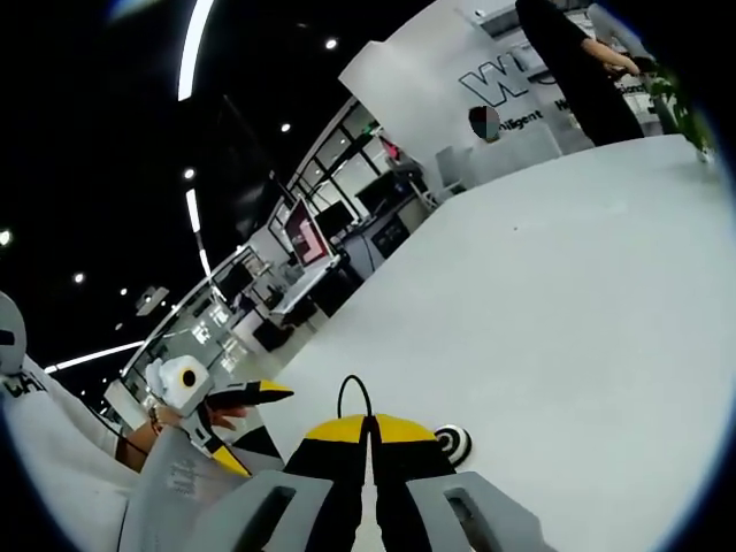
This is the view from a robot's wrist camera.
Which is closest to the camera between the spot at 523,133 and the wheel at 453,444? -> The wheel at 453,444 is the nearer one.
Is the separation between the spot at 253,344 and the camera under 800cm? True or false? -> true
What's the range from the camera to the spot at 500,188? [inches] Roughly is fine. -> That's 29in.
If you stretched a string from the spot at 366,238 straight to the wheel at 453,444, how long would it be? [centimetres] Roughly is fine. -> Straight line: 212cm.
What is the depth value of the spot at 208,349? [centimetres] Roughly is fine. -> That's 420cm.
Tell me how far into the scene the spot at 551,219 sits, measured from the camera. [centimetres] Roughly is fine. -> That's 37cm.
